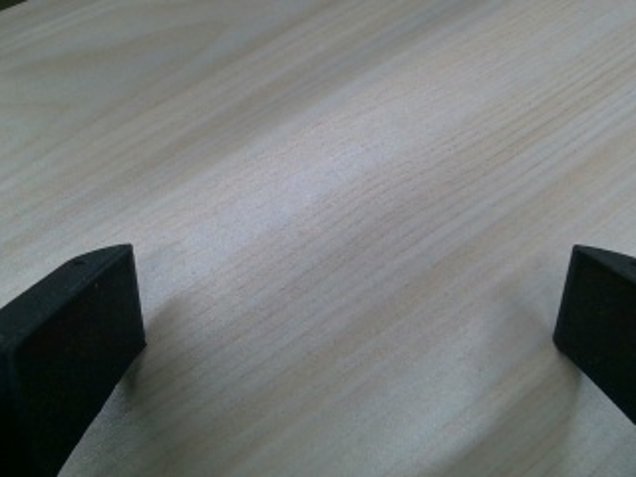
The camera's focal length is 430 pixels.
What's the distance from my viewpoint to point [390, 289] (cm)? 12.6 centimeters, roughly.
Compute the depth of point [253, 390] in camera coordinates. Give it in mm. It's about 112 millimeters away.
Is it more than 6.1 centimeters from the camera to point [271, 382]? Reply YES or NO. YES
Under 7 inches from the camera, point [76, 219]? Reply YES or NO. YES
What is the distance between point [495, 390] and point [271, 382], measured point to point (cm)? My estimate is 5.9 centimeters.
